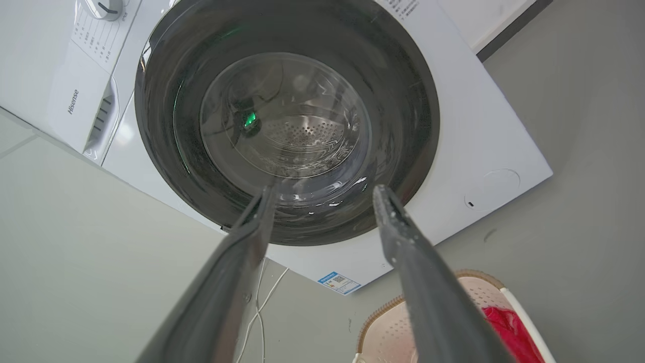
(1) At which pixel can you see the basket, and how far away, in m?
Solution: (388, 322), 0.510 meters
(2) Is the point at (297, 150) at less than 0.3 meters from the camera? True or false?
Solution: False
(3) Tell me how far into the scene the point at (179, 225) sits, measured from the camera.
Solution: About 1.305 meters
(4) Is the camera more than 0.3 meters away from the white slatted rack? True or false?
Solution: Not in the image
